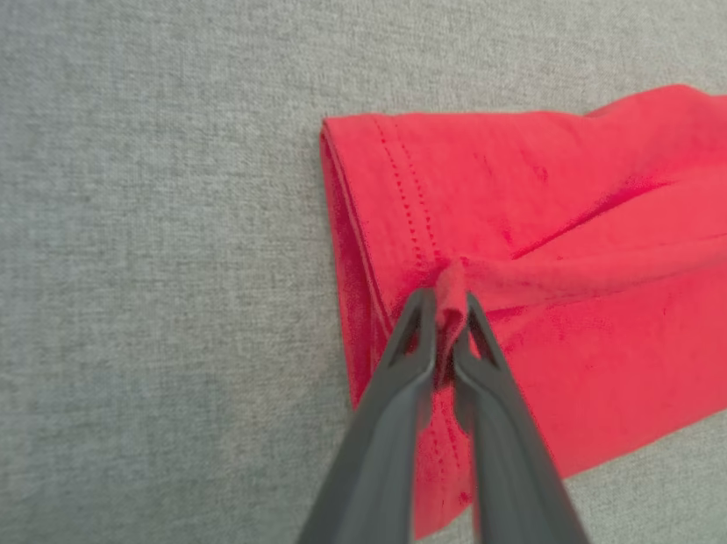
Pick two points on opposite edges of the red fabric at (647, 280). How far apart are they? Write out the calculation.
Actual size ≈ 14.0 cm
Endpoints: (630, 97), (662, 434)
Apparent size = √((662 - 630)² + (434 - 97)²) = 339 px
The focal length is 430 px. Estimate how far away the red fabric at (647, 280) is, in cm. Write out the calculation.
Distance from the camera = focal length · actual size / apparent size = 430 · 14.0 / 339 = 17.8 cm
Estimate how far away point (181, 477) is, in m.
0.106
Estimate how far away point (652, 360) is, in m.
0.174
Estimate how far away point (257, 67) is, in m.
0.125
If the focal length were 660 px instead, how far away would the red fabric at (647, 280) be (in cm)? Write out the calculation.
Distance from the camera = focal length · actual size / apparent size = 660 · 14.0 / 339 = 27.3 cm
